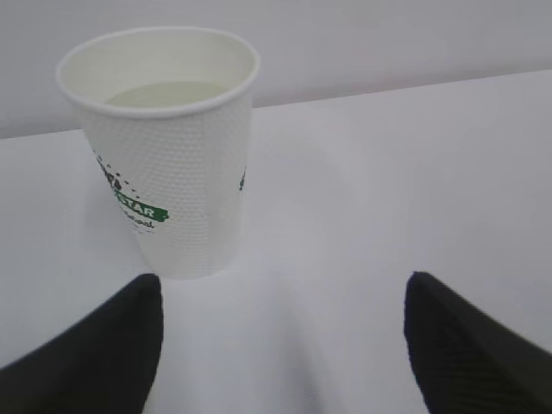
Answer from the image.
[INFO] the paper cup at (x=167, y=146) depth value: 16.9 cm
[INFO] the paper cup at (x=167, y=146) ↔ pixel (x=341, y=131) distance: 22.2 cm
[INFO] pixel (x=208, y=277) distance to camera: 24.2 cm
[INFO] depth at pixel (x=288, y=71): 40.1 cm
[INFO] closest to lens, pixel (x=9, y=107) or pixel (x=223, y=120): pixel (x=223, y=120)
